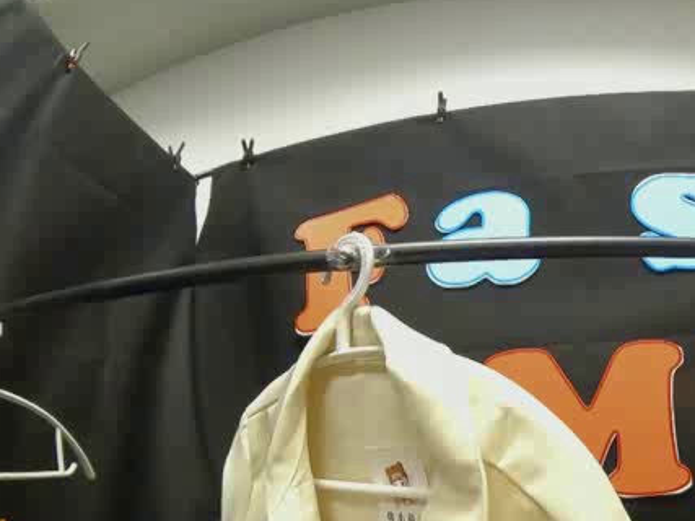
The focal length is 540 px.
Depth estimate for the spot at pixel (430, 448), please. around 24.4 cm
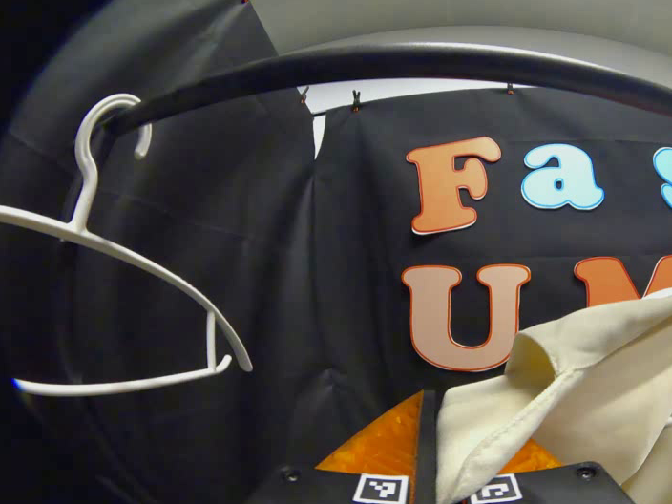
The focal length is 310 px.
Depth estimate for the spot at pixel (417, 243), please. around 76.5 cm
